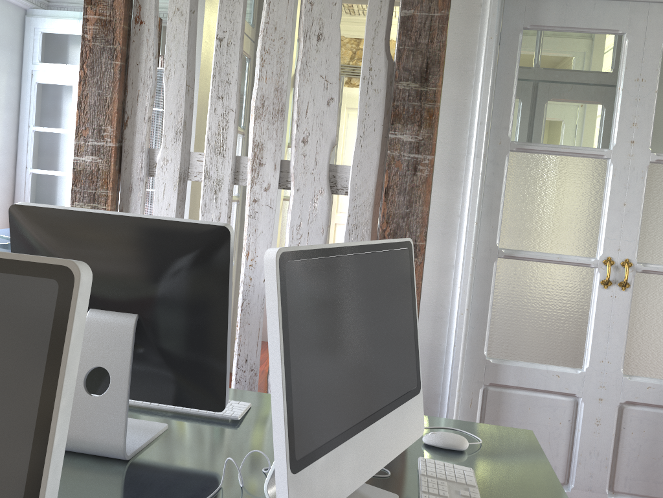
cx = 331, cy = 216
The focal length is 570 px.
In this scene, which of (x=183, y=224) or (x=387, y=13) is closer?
(x=183, y=224)

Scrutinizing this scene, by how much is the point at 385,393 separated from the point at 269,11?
1.69 m

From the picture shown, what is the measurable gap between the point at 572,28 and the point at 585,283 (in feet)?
3.15

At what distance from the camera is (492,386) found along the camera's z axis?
2250mm

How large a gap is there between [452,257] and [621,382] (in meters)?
0.79

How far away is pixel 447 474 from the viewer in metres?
1.18

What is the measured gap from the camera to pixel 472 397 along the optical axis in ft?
7.36

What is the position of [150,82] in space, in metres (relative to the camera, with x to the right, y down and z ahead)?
(-0.74, -0.55, 2.34)

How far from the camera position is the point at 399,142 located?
2.19 m

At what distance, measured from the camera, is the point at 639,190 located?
2132mm

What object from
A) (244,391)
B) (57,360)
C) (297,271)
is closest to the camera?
(57,360)

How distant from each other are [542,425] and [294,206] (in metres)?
1.29

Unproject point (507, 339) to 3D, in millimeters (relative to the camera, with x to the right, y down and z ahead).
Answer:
(687, 476, 2232)

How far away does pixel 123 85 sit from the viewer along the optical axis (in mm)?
2353

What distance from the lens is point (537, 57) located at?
2169mm

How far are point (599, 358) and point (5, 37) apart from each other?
5.84 m

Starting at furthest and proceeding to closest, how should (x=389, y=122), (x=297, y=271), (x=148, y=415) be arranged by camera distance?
1. (x=389, y=122)
2. (x=148, y=415)
3. (x=297, y=271)

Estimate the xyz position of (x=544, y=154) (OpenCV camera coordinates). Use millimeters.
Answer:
(810, -239, 2182)

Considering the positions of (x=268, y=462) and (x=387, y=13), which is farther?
(x=387, y=13)

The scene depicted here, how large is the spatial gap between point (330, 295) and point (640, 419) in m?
1.82

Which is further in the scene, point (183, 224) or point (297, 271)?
point (183, 224)

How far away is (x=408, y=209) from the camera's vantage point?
7.21ft

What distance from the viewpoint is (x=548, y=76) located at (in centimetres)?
217
